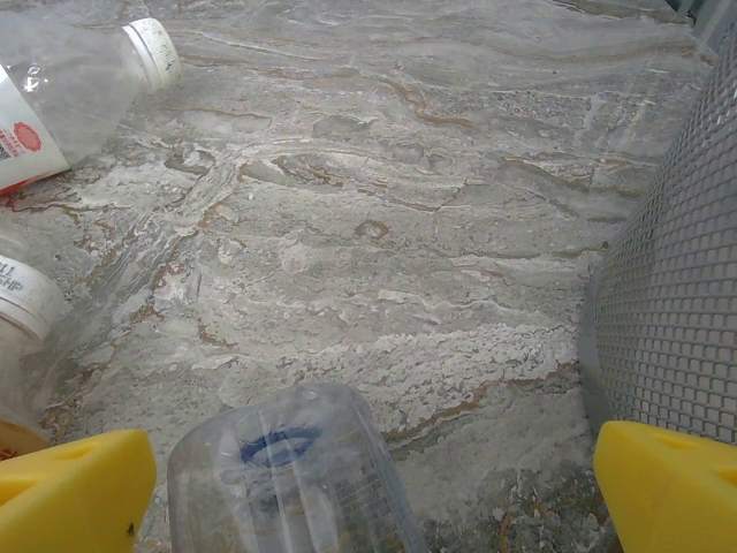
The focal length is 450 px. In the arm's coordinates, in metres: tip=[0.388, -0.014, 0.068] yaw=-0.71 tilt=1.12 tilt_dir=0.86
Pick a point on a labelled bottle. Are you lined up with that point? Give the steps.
Labelled bottle: at (70, 80)
Where the gripper would land if lowered vertically: (374, 505)
Offset right in the image ≈ -0.135 m
Offset up in the image ≈ 0.168 m
Image right, in the arm's axes = (cos(yaw), sin(yaw)) = (cos(-0.71), sin(-0.71)) = (0.758, -0.652)
Image up, in the arm's axes = (-sin(yaw), cos(yaw)) = (0.652, 0.758)
Move = offset right × image right + offset up × image up = -0.135 × (0.758, -0.652) + 0.168 × (0.652, 0.758) = (0.007, 0.215) m
Target = tip + move = (0.388, -0.014) + (0.007, 0.215) = (0.395, 0.201) m
Length of the move = √(0.007² + 0.215²) = 0.215 m
Lined up (within 0.02 m)? 0.215 ≥ 0.02, so no
